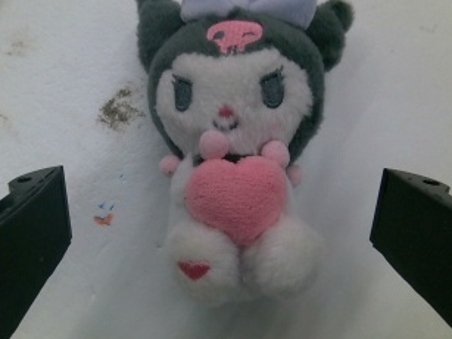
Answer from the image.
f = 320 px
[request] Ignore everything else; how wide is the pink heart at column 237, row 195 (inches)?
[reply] That'd be about 1.1 inches.
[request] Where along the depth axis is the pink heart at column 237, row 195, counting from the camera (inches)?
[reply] It's 3.5 inches away.
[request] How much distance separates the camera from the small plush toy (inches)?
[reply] The depth is 3.9 inches.
